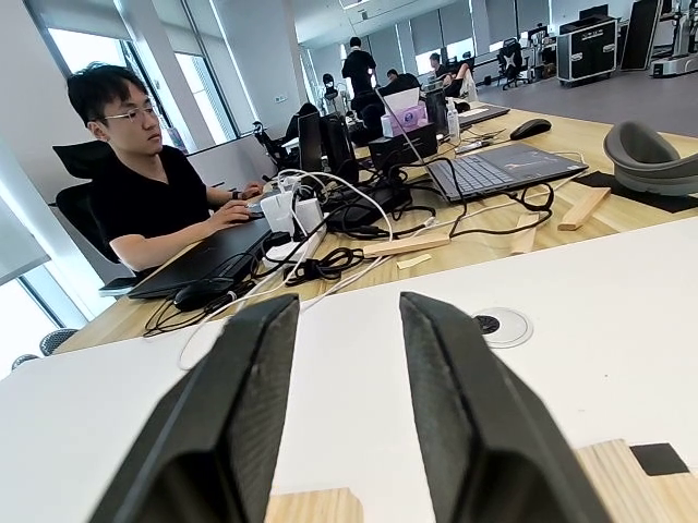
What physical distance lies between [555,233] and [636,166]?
5.69 inches

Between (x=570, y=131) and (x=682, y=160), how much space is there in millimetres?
555

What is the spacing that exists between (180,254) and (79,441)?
657 millimetres

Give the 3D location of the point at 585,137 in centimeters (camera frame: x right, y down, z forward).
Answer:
(55.3, -33.3, 77.5)

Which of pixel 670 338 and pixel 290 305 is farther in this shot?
pixel 670 338

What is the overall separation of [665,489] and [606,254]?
10.47 inches

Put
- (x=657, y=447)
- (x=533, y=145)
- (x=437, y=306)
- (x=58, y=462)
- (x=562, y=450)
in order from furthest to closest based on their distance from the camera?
1. (x=533, y=145)
2. (x=58, y=462)
3. (x=657, y=447)
4. (x=437, y=306)
5. (x=562, y=450)

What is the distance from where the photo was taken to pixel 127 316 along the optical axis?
637mm

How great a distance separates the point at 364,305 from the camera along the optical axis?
413mm

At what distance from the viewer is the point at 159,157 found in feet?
3.340

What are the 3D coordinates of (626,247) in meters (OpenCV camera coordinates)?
(0.302, -0.035, 0.359)

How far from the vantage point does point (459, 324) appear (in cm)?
7.3

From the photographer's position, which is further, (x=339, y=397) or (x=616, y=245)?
(x=616, y=245)

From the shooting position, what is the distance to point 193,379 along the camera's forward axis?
0.205 ft

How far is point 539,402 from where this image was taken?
5.9 cm

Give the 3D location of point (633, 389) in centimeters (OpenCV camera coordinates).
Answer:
(19.4, 7.5, 22.5)

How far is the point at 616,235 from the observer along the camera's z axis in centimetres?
38.3

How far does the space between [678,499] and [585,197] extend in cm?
43.9

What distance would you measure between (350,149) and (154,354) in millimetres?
859

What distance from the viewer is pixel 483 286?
0.376 meters

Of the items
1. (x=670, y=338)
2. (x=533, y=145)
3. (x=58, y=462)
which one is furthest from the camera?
(x=533, y=145)

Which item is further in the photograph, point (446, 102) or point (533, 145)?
point (446, 102)

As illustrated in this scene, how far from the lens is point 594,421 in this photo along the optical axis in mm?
215
